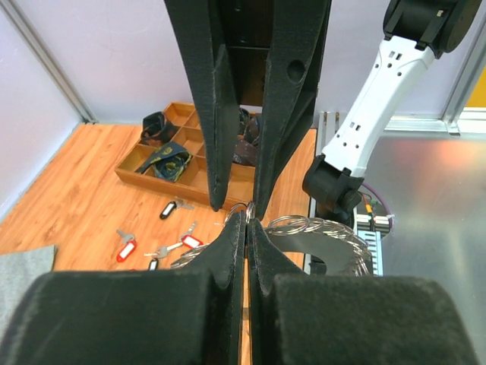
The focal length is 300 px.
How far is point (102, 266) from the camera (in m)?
0.58
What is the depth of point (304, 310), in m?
0.03
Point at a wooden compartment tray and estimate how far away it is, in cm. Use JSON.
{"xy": [191, 185], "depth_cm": 67.3}
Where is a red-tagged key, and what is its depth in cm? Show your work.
Pixel: (130, 246)
Endpoints: (117, 260), (135, 241)
Span in the image = √((135 − 117)² + (260 − 241)²) = 26 px
Actual span ≈ 4.9 cm
Distance from the camera = focal length × actual span ÷ span in the image = 300 × 4.9 ÷ 26 = 56.5 cm
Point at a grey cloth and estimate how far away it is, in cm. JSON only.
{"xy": [20, 268], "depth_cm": 58.7}
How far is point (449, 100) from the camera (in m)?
0.66
